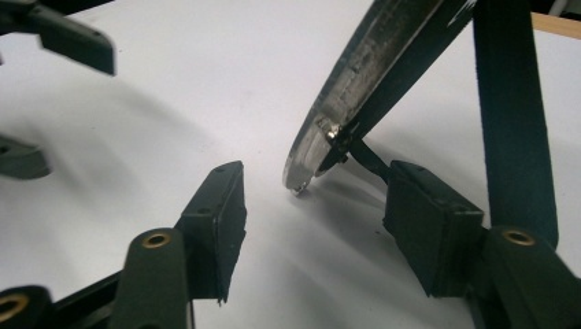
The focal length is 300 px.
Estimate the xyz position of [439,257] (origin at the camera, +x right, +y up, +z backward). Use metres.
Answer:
(0.037, -0.022, -0.072)

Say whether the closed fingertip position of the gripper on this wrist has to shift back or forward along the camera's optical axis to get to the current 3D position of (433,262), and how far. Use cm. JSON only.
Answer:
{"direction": "back", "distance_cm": 3.9}

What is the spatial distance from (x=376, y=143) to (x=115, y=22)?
1.127 ft

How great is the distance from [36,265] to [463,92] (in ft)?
0.985

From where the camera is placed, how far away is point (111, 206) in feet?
0.585

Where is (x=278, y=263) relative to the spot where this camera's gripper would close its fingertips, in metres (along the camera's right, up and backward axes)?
(-0.014, -0.041, -0.036)

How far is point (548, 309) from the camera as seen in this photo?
49mm

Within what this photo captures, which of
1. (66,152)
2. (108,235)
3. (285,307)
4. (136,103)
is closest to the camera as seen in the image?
(285,307)

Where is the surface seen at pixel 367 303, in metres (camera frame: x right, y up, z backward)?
(0.036, -0.062, -0.134)

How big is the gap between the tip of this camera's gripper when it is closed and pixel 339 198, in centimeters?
6.4

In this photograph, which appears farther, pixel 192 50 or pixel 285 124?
pixel 192 50

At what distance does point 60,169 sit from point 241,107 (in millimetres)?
132

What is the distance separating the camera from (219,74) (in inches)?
10.50

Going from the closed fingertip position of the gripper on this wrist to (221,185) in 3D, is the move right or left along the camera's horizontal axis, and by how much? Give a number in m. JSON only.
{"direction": "left", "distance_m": 0.028}

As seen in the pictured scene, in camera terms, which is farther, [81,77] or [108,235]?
[81,77]

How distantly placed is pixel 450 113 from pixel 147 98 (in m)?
0.240

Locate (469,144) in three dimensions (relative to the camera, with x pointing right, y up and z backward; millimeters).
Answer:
(118, 14, -194)

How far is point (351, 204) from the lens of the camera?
0.554 ft

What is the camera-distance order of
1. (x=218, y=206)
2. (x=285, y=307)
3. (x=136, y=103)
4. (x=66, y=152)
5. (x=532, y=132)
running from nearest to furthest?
(x=218, y=206)
(x=532, y=132)
(x=285, y=307)
(x=66, y=152)
(x=136, y=103)

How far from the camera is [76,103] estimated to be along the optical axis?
251 mm

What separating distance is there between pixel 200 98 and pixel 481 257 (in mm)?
226

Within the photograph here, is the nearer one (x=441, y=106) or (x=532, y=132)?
(x=532, y=132)

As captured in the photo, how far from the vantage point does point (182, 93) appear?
251 mm

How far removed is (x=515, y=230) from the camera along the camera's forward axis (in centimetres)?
6.7

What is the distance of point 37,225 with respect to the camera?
0.565 feet

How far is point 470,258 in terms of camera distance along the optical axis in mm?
71

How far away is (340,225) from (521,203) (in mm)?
82
